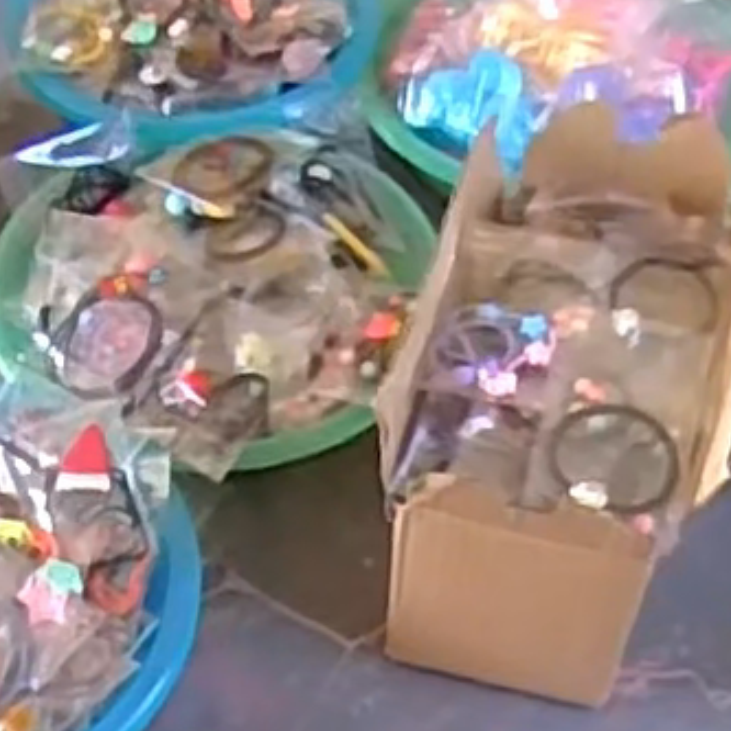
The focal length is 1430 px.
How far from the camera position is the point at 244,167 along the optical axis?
788 millimetres

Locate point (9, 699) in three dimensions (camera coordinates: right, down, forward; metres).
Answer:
(-0.146, 0.137, 0.572)

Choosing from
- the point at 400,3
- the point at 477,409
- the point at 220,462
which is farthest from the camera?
the point at 400,3

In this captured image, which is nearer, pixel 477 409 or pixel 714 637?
pixel 477 409

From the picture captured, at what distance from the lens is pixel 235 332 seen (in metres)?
0.71

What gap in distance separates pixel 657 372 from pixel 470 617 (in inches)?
5.37

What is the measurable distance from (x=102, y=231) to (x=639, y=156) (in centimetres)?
28.0

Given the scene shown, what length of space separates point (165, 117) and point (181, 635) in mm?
328

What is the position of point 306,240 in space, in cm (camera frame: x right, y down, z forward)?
(-3.1, -6.5, 75.3)

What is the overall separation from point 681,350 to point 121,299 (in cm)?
28.0

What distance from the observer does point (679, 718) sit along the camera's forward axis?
0.68 meters

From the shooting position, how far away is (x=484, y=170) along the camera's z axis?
674 millimetres

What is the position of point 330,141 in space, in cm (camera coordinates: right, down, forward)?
(-2.0, -12.4, 80.9)

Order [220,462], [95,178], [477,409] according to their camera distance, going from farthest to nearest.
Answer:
[95,178] → [220,462] → [477,409]

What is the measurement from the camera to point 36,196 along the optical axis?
0.78 metres

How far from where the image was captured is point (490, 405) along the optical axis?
23.12 inches

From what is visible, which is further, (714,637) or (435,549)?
(714,637)

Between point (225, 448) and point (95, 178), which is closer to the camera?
point (225, 448)

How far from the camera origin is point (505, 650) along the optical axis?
649 millimetres

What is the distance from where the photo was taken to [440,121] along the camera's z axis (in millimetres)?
842

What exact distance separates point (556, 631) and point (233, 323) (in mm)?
218

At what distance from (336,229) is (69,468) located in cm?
20.8

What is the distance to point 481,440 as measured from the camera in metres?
0.58
